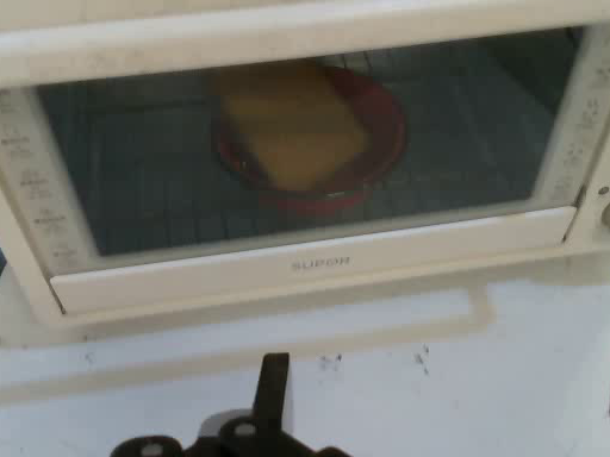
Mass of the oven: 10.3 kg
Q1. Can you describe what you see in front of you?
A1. A cream-coloured SUPOR toaster oven with its door closed sits on a white surface with tan lines and some dark marks. Through the glass I can see a red round dish on a wire rack, with a blurry yellowish-tan piece lying in it. Part of a black gripper shows at the bottom of the view.

Q2. Give me the depth of the red plate located at (x=381, y=158).
A2. about 0.477m

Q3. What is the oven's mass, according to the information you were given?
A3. 10.3 kg

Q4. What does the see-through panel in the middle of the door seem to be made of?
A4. Glass

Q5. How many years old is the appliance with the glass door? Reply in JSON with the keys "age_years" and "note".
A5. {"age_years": null, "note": "The appliance's age can't be told from the photo."}

